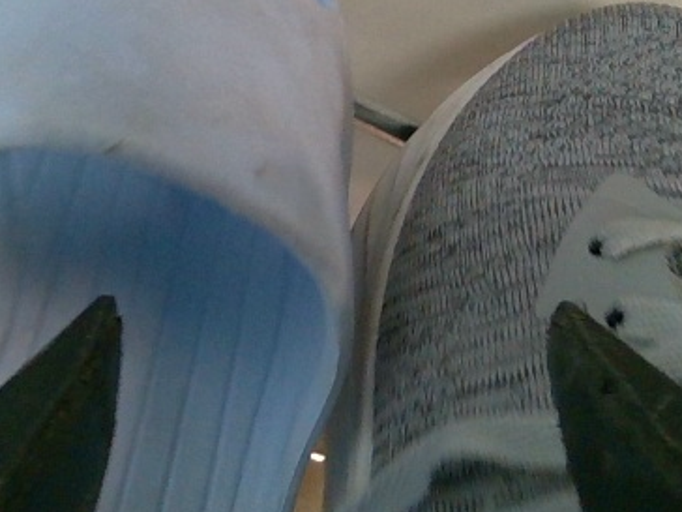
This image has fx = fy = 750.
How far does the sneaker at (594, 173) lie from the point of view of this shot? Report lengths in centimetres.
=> 14.9 centimetres.
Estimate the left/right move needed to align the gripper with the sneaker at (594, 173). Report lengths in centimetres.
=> 5.5 centimetres to the right.
